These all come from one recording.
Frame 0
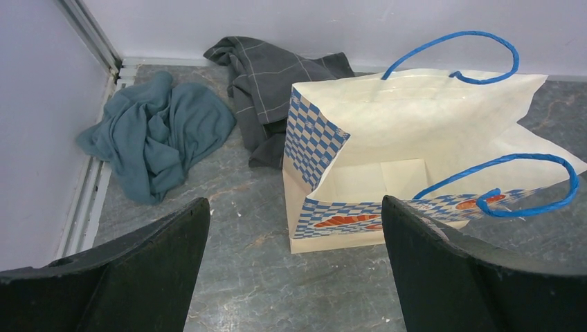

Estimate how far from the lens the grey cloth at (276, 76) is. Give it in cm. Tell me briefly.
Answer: Roughly 55.9 cm from the viewpoint.
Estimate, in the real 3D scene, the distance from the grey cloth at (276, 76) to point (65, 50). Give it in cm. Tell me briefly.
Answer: I get 37.0 cm.
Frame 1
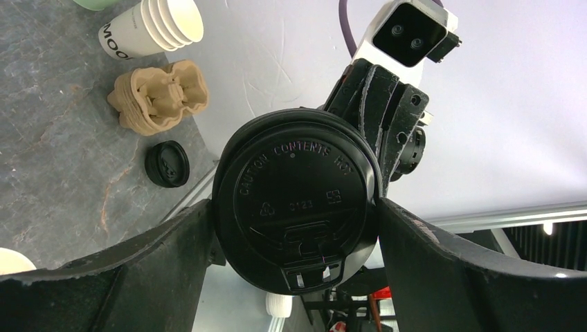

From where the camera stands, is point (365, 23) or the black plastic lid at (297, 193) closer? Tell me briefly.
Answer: the black plastic lid at (297, 193)
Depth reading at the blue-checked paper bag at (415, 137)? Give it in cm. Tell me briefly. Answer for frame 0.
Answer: Close to 44.8 cm.
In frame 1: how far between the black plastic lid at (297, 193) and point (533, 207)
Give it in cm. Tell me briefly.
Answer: Approximately 83.0 cm.
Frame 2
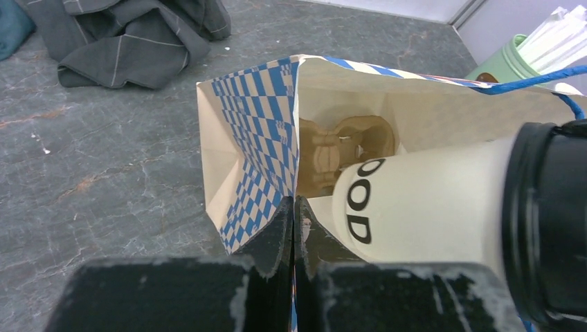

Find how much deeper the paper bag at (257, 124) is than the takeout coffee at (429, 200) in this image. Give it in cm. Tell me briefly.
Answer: It's 3.8 cm deeper.
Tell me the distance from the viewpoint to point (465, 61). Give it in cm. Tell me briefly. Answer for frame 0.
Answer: The depth is 67.3 cm.
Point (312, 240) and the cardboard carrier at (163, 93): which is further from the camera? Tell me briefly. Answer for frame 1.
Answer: It would be the cardboard carrier at (163, 93).
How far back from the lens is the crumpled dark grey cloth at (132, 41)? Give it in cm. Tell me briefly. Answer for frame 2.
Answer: About 37.7 cm.
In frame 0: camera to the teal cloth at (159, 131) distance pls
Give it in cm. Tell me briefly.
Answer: Estimated at 48.4 cm.
